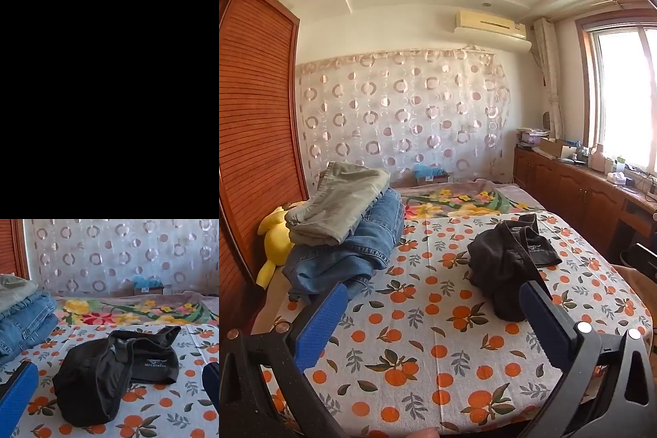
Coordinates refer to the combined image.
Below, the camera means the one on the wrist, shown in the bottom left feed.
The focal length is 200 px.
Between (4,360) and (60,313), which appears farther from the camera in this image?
(60,313)

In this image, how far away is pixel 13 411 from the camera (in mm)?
79

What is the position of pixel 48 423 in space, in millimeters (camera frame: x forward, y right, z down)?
(246, -86, 135)

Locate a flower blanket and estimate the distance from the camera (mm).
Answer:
(138,314), 1242 mm

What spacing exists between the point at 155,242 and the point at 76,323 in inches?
53.65

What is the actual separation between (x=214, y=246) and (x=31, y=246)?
2.17 m

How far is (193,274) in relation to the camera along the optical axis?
2.00 m

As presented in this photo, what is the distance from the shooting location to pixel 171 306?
1318 mm

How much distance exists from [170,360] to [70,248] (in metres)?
2.09

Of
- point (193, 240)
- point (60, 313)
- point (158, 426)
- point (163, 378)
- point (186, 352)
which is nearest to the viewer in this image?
point (158, 426)

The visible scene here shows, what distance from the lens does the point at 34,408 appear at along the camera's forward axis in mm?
271

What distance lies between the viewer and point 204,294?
2052 mm

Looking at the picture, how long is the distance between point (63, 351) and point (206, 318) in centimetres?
95.7

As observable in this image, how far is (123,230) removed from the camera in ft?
6.35

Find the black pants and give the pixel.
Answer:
(108, 377)

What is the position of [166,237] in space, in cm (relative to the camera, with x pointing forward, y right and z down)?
(189.6, 60.6, -96.8)

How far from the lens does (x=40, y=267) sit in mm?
2238

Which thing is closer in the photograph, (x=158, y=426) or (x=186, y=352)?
(x=158, y=426)

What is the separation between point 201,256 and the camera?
6.201ft
